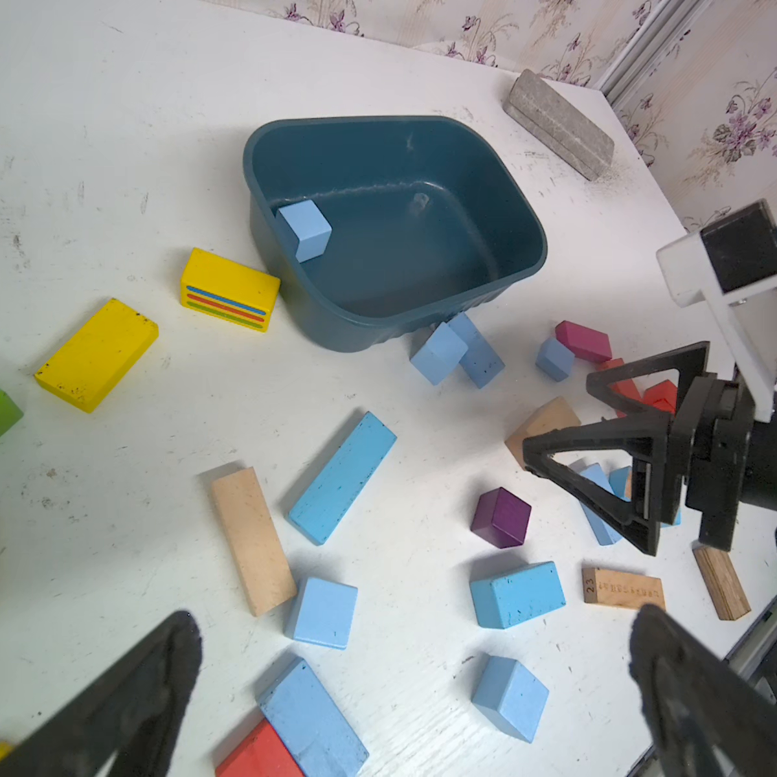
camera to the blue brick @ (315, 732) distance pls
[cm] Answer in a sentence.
The blue brick @ (315, 732) appears at a camera distance of 22.8 cm.

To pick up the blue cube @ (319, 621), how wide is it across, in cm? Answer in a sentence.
The span of the blue cube @ (319, 621) from edge to edge is 3.3 cm.

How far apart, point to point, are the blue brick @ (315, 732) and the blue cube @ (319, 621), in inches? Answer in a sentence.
Taking depth into account, the blue brick @ (315, 732) and the blue cube @ (319, 621) are 2.0 in apart.

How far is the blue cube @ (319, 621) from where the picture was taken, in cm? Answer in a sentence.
From where the picture was taken, the blue cube @ (319, 621) is about 23.7 cm away.

